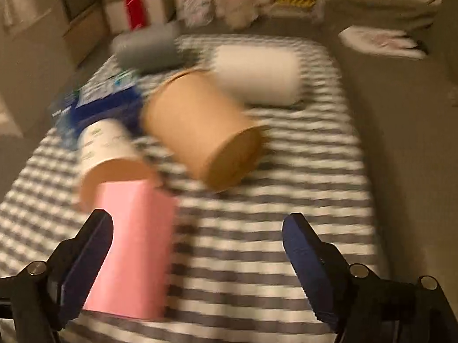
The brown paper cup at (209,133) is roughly 7 centimeters across.
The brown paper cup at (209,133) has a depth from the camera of 21 centimeters.
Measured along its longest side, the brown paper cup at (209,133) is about 11 centimeters.
